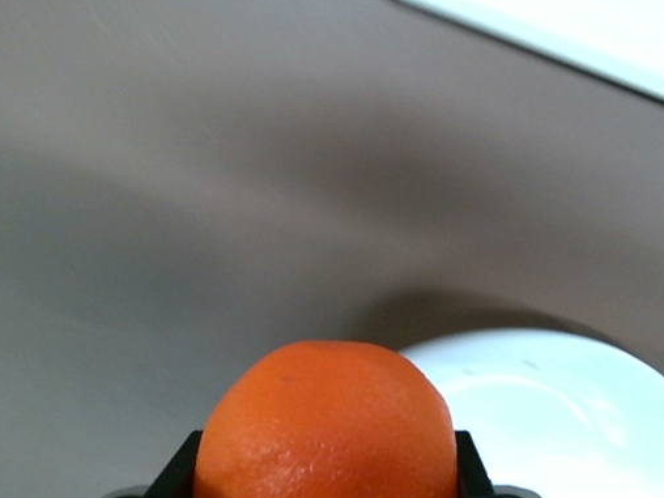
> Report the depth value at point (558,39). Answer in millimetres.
202
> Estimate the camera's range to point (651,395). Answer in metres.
0.239
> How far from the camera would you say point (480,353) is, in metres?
0.254
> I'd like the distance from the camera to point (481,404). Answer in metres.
0.273
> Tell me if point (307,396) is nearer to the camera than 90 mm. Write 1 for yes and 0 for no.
0
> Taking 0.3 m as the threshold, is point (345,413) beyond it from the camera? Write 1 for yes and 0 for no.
0
